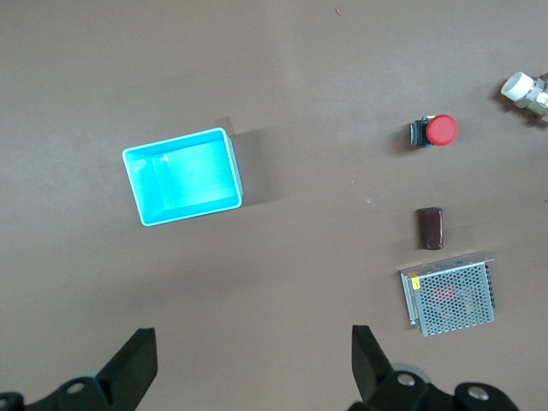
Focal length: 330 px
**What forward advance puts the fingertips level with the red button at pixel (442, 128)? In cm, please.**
I'd say 26.5 cm.

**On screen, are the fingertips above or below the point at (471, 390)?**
In the image, the fingertips are above the point at (471, 390).

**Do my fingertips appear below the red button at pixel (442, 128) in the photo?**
Yes.

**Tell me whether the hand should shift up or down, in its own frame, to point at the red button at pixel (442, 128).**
You'd move up.

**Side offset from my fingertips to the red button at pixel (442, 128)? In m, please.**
Approximately 0.218 m to the right.

